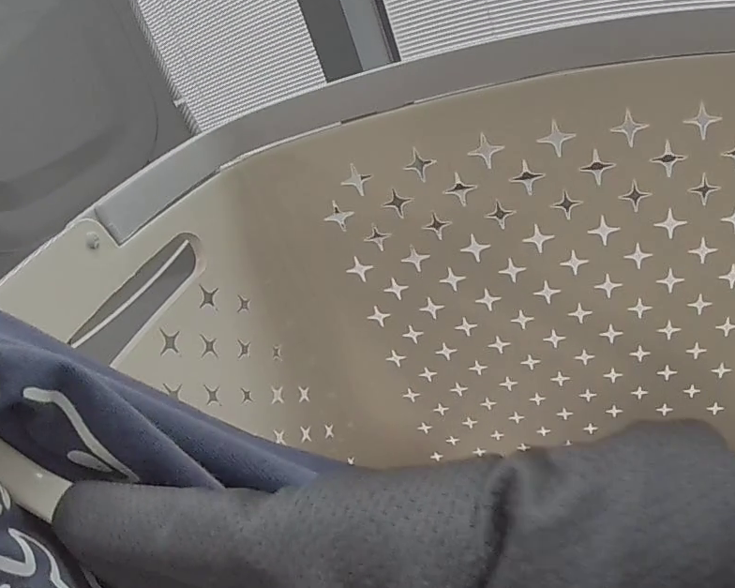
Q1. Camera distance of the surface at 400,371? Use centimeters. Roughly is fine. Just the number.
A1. 37

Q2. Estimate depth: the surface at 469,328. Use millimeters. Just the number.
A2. 336

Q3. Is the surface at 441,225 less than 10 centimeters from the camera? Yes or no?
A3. No.

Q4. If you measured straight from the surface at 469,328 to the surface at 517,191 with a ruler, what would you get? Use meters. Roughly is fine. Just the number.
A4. 0.11

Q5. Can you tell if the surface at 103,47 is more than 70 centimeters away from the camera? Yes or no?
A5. No.

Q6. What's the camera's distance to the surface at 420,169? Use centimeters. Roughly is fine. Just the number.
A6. 28

